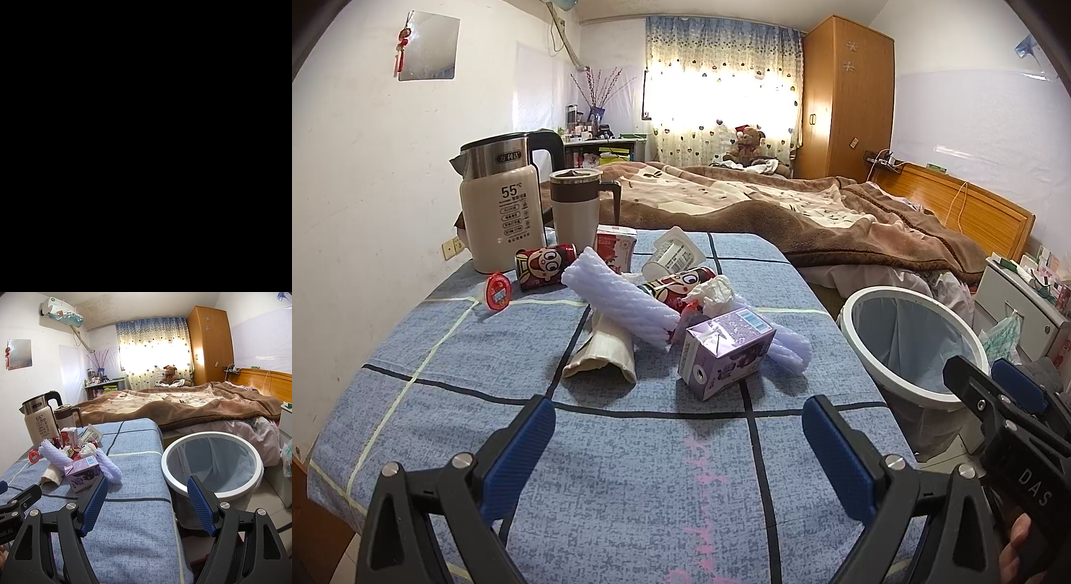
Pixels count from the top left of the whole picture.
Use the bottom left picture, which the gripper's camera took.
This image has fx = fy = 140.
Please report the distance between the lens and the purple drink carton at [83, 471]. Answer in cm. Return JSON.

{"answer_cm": 23.7}

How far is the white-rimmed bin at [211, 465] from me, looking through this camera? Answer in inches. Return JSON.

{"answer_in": 15.9}

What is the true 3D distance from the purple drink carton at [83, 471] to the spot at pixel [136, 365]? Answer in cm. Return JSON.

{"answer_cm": 283.1}

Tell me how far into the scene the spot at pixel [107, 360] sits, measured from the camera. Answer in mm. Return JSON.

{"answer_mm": 2565}

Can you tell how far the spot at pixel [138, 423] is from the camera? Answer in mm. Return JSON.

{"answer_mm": 564}

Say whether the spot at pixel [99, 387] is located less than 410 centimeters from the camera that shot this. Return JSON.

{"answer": true}

